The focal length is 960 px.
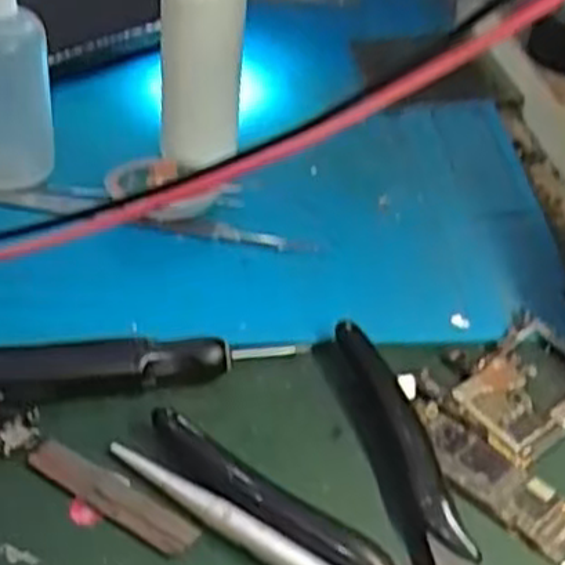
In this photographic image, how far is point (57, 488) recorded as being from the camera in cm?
27.8

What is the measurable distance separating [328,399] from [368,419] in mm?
14

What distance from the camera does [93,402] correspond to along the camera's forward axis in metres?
0.301

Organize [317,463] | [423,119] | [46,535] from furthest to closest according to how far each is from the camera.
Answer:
[423,119] → [317,463] → [46,535]

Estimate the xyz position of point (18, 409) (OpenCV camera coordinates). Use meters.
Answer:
(-0.083, 0.040, 0.295)

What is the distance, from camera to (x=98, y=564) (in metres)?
0.261

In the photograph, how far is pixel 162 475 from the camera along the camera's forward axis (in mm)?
280

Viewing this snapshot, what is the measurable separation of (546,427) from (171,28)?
0.194 metres

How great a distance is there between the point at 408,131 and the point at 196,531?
0.221 meters

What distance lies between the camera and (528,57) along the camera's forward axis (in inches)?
17.20

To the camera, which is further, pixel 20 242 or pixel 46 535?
pixel 20 242

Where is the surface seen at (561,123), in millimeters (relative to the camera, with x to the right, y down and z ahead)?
(116, -66, 416)

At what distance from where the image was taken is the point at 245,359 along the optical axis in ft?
1.040

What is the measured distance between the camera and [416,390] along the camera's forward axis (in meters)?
0.315

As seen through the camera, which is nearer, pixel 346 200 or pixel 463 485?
pixel 463 485

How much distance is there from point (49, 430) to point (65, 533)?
3.7 centimetres

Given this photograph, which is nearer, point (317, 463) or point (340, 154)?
point (317, 463)

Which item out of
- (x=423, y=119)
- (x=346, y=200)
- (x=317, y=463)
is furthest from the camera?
(x=423, y=119)

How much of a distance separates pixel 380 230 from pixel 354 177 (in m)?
0.027

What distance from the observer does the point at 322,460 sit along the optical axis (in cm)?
29.4

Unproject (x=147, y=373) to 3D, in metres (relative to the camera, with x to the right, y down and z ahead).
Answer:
(-0.043, 0.029, 0.303)

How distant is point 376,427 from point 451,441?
0.078ft

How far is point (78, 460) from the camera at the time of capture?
28.5cm
